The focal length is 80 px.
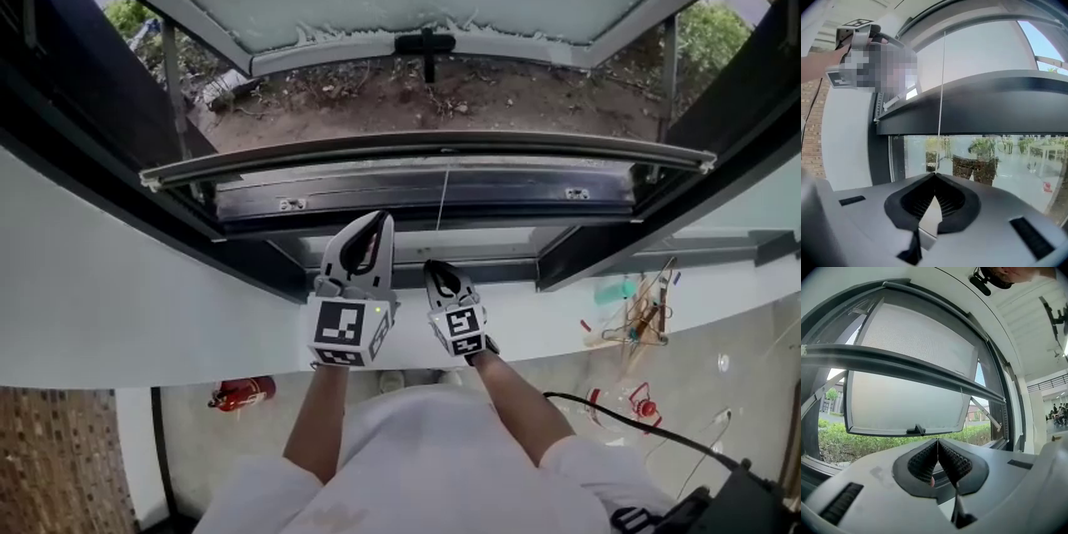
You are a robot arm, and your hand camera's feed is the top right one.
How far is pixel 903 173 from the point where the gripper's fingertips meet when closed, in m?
0.49

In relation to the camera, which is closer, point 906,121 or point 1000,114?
point 1000,114

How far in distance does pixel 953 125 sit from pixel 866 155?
48.4 cm

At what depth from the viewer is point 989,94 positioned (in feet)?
0.33

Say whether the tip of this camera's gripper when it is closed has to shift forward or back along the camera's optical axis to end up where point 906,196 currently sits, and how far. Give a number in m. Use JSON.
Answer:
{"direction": "back", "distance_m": 0.052}

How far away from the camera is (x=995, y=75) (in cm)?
8.1

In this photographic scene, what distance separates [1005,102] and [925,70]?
0.62 metres

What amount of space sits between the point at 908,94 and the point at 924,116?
0.45 m

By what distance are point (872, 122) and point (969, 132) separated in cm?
45.9

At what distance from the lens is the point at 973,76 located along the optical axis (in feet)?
0.32

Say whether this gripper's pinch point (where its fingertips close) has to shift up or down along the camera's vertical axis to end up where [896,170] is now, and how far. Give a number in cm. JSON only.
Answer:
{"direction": "down", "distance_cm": 18.5}

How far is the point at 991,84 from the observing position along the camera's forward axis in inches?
3.63

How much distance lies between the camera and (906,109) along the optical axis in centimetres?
21.1

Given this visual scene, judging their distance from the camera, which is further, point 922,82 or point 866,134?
point 922,82

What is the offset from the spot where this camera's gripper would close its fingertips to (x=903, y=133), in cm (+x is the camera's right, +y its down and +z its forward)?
(-8.5, -5.5, 11.6)

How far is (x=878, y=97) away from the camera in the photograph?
1.166ft

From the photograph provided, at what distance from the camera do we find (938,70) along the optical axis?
46.2 cm

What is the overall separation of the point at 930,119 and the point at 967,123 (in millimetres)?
77

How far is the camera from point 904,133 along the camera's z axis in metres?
0.22

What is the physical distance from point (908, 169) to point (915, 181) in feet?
1.57

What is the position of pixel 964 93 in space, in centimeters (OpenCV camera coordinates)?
(5.1, -6.8, 12.1)

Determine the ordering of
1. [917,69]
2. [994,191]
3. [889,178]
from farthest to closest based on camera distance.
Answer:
1. [917,69]
2. [889,178]
3. [994,191]

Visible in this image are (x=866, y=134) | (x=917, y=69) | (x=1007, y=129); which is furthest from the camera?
(x=917, y=69)

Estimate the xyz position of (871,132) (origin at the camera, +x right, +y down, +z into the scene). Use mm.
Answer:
(-335, -8, 357)

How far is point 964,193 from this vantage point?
5.6cm

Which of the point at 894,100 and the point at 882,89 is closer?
the point at 882,89

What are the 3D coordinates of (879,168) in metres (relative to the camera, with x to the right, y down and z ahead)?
(-0.319, 0.203, 0.381)
